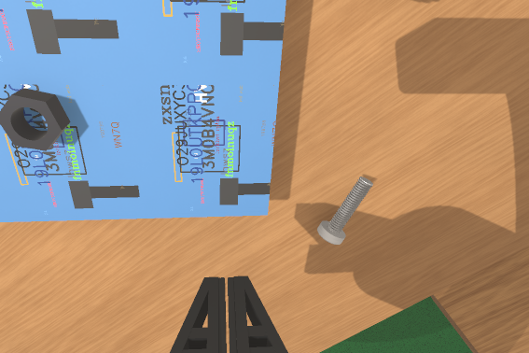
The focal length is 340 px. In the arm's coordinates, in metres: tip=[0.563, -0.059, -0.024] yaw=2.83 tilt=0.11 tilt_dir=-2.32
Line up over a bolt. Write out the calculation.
Bolt: at (344, 213)
Going straight down, the gripper lands at: (219, 209)
Gap right in the picture ≈ 0.068 m
Gap up in the picture ≈ -0.015 m
Picture right, in the arm's axes = (cos(yaw), sin(yaw)) = (cos(2.83), sin(2.83)) = (-0.952, 0.307)
Picture up, in the arm's axes = (-sin(yaw), cos(yaw)) = (-0.307, -0.952)
Move = gap right × picture right + gap up × picture up = 0.068 × (-0.952, 0.307) + (-0.015) × (-0.307, -0.952) = (-0.060, 0.035) m
New position = tip + move = (0.563, -0.059) + (-0.060, 0.035) = (0.503, -0.024) m
Length of the move = √((-0.060)² + 0.035²) = 0.069 m
Lined up to begin with (within 0.02 m)? 0.069 ≥ 0.02, so no
